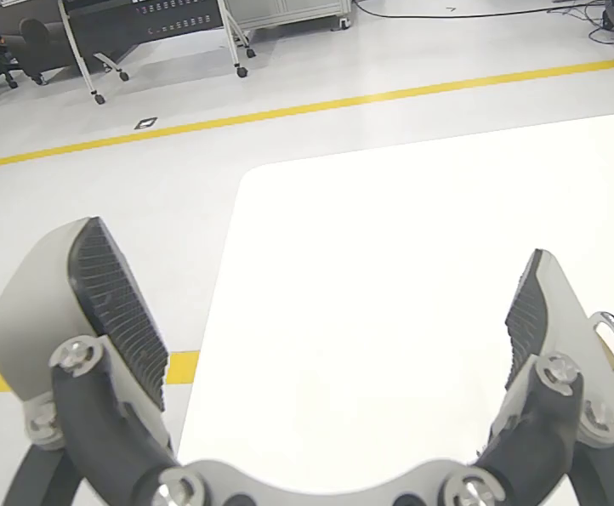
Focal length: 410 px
I want to know how far the surface at x=556, y=163 is from the camera. Tell me briefly.
=> Approximately 0.41 m.
I want to know how far the surface at x=222, y=17 is from the camera. Tell me briefly.
=> Approximately 2.49 m.
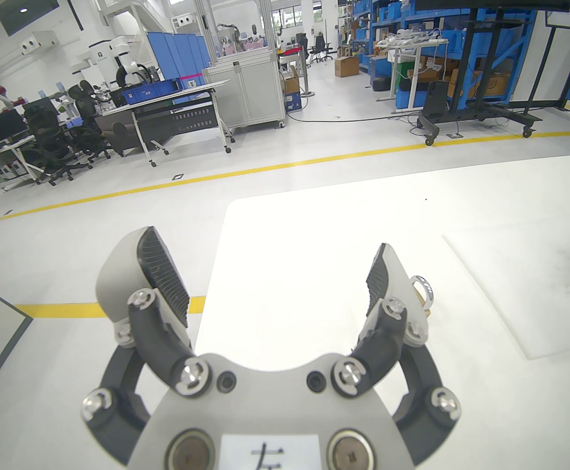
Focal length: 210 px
I want to know how far the surface at x=488, y=282 is from the camera. Tell me briefly.
=> Approximately 0.28 m.
I want to know how far the surface at x=306, y=171 is from the camera. Tell me briefly.
=> Approximately 1.96 m.
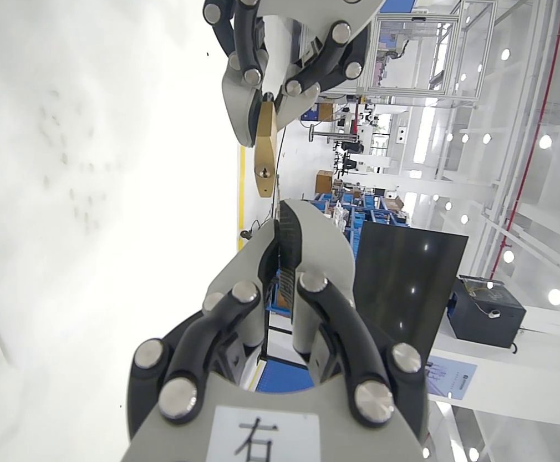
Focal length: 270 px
I want to know how far the surface at x=527, y=427 is from the camera. Tell me briefly.
=> Approximately 3.72 m.
I want to know how far the surface at x=245, y=293 is from the camera. Tell me briefly.
=> Approximately 0.09 m.
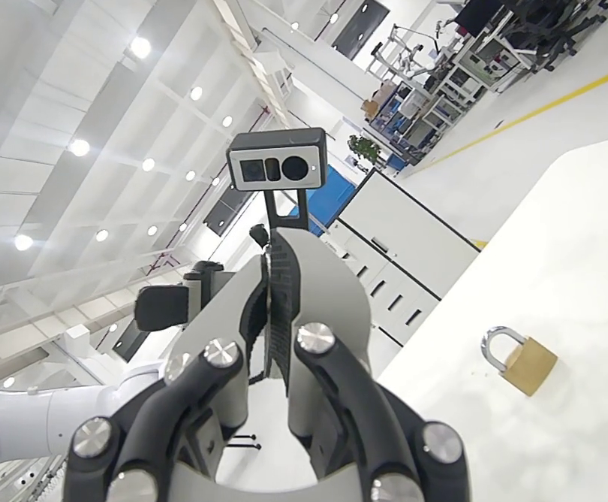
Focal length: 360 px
I want to know how far the surface at x=145, y=439 is from the camera. Tell me briefly.
=> Approximately 0.06 m.
I want to know how far the surface at x=167, y=56 is from the camera. Tell me briefly.
=> Approximately 3.83 m.
